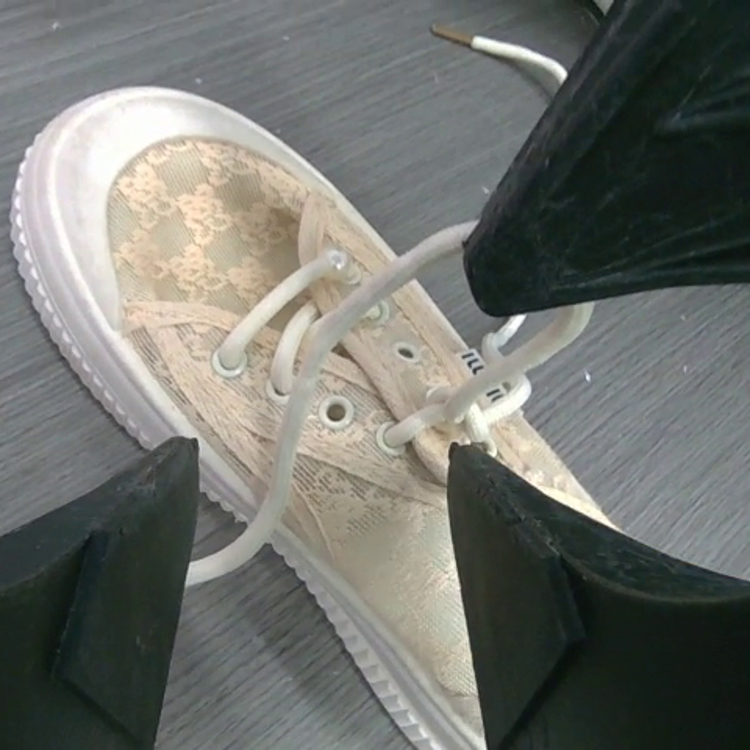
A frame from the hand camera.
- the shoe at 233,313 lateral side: left
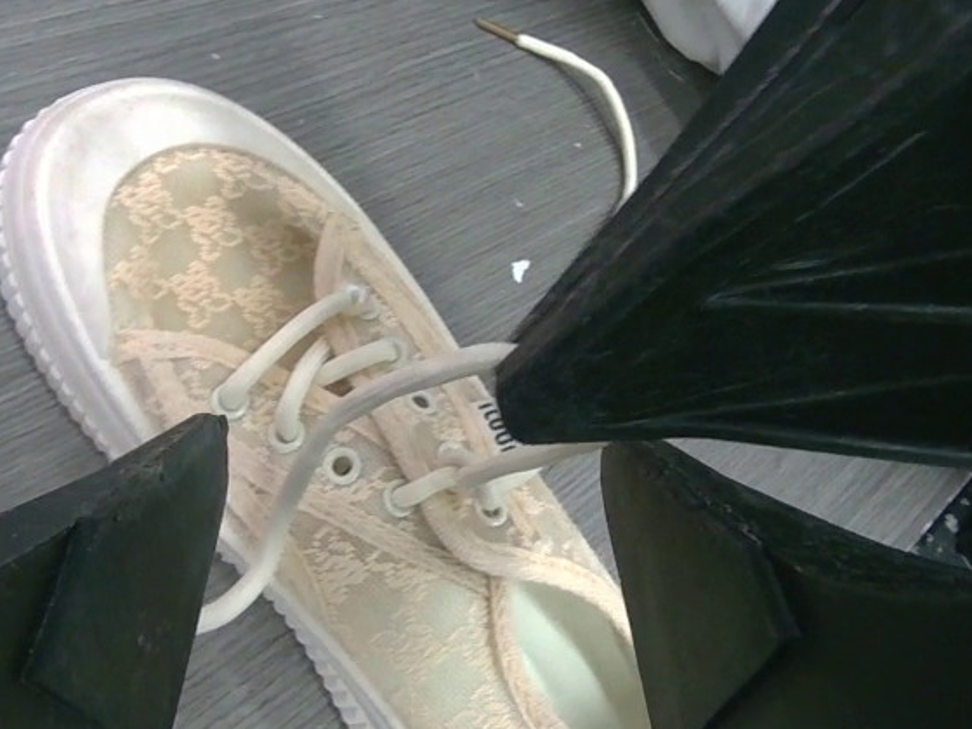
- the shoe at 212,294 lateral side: left
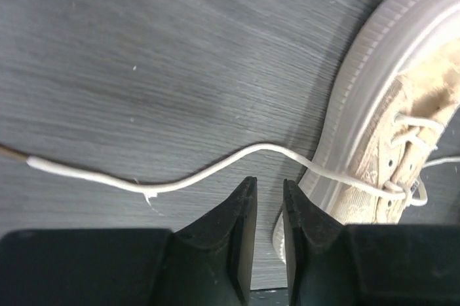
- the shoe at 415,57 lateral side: right
